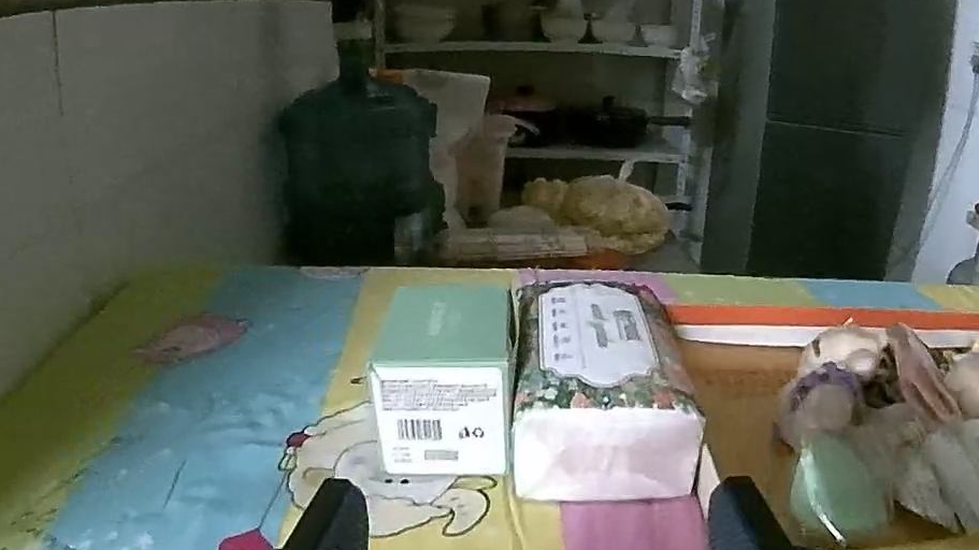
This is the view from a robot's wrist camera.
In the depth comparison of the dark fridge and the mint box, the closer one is the mint box.
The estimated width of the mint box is 6.5 cm.
